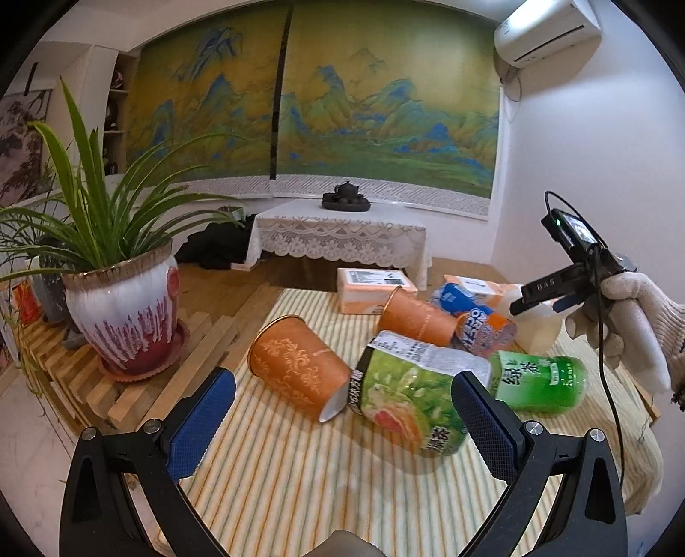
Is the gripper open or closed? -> It is open.
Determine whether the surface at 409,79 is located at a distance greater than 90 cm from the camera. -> yes
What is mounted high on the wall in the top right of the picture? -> It is a white air conditioner unit.
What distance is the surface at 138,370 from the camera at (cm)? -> Maybe 23.9 cm.
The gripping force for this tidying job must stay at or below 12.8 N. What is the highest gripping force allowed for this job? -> The highest gripping force allowed is 12.8 N.
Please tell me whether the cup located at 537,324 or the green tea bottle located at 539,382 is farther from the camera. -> The cup.
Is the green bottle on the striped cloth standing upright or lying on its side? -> The green bottle is lying on its side.
